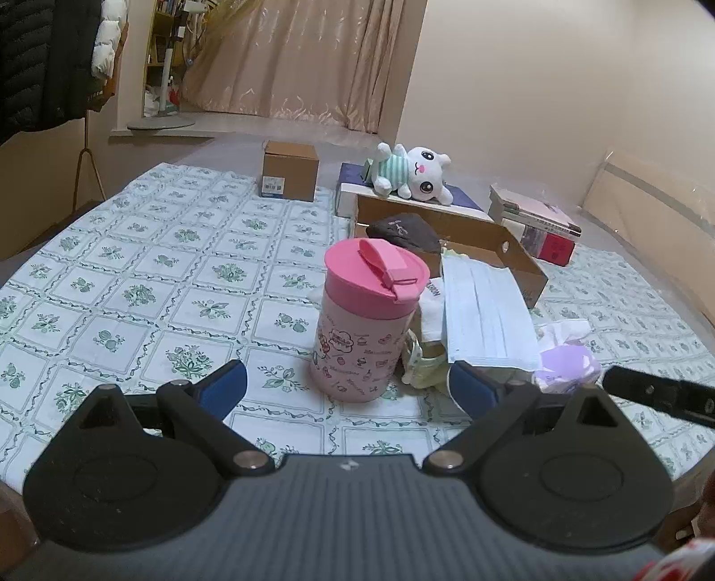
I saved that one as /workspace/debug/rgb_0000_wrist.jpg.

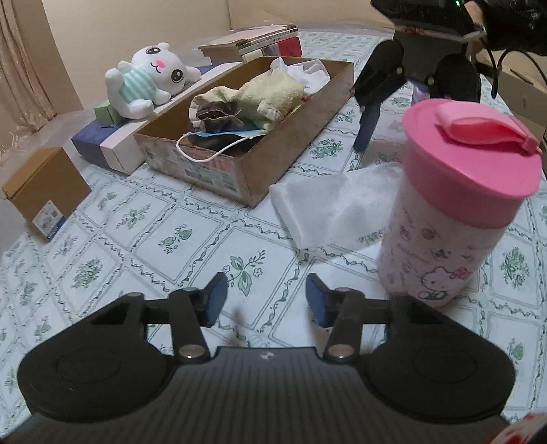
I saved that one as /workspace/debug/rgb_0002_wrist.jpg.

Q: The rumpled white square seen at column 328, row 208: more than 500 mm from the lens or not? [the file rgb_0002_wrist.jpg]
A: no
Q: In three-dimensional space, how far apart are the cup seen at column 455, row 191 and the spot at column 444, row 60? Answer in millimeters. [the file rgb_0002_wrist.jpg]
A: 161
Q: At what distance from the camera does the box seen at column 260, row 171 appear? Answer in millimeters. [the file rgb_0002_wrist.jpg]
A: 254
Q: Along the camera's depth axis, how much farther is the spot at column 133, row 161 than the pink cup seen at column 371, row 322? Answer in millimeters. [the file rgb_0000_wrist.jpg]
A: 1123
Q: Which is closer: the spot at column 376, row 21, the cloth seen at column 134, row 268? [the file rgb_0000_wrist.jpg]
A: cloth seen at column 134, row 268
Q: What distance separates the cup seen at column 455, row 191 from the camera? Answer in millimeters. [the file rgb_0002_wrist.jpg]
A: 91
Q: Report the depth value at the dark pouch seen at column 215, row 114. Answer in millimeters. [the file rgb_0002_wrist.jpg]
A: 284
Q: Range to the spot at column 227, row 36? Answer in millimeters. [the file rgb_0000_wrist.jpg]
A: 1659
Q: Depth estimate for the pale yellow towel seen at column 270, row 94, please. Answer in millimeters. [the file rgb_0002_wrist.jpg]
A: 280
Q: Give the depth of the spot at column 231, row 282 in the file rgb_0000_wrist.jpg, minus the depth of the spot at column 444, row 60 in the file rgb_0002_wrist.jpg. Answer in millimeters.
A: 274
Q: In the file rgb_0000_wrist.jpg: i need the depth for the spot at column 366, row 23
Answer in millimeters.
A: 1659
